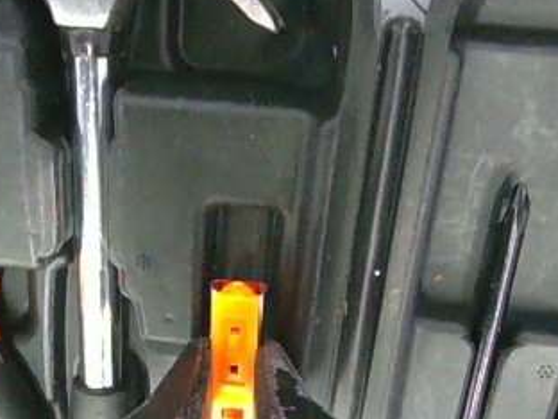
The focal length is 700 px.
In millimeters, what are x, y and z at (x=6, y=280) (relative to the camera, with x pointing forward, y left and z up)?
(168, 67, -17)

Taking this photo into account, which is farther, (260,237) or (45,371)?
(45,371)

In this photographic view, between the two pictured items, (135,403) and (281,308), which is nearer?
(281,308)

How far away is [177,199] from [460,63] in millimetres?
59

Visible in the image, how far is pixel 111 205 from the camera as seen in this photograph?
0.462 ft

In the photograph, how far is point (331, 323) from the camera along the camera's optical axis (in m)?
0.140

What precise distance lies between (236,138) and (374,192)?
0.028 metres

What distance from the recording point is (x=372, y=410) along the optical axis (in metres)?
0.148

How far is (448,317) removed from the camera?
150mm

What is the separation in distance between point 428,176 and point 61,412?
10.9 centimetres

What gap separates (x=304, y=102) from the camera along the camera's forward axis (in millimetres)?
133

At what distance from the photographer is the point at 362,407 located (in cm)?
14.9

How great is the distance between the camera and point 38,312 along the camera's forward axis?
0.544 feet

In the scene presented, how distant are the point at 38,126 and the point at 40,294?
0.153 ft

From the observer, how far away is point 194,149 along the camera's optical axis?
0.446 feet

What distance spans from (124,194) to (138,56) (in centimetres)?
2.9

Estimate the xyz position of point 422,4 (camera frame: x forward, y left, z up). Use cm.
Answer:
(15.0, -2.9, 4.2)

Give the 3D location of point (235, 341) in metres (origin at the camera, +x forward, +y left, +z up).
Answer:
(0.141, 0.009, -0.027)

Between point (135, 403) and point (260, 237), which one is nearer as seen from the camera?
point (260, 237)

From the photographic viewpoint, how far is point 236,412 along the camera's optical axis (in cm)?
15.2
